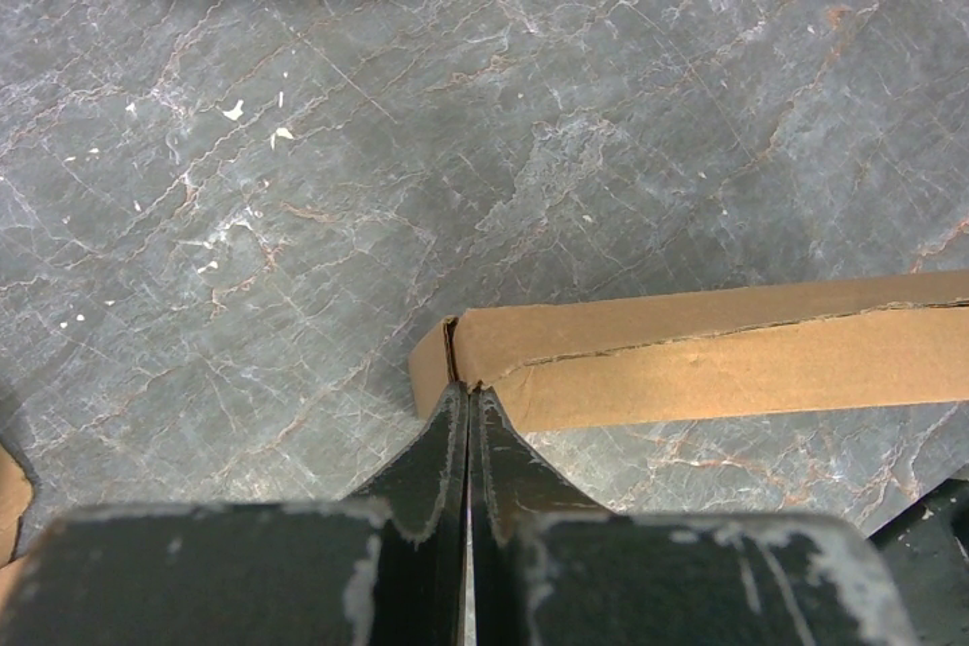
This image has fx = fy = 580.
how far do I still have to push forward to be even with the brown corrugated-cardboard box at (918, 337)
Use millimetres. 24 millimeters
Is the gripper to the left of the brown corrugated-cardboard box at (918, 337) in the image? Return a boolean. true
